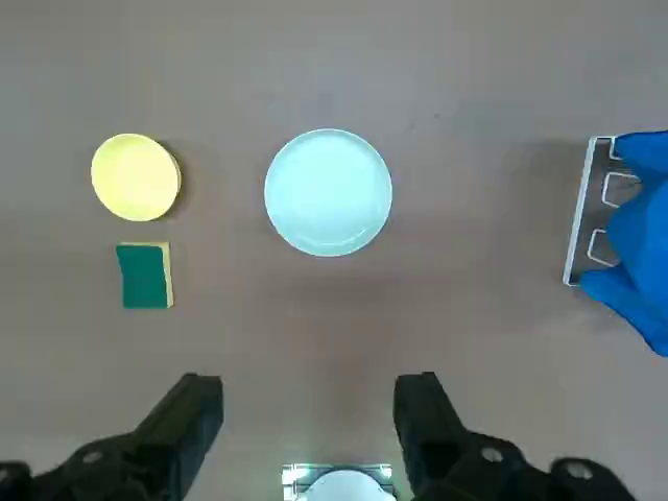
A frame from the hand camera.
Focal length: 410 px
Longest side of the green sponge — how long in centimeters?

10.6 cm

I'm curious how wide the pale mint IKEA plate is. [centimeters]

18.3 cm

How far is the small yellow dish from me, looking through this camera in centimeters?

58.9 cm

Using depth, how far is the green sponge near (144, 261) from the small yellow dish near (136, 174) in centimeters?

13.1 cm

Ignore everything else; how wide is the green sponge in centimeters?

7.5 cm

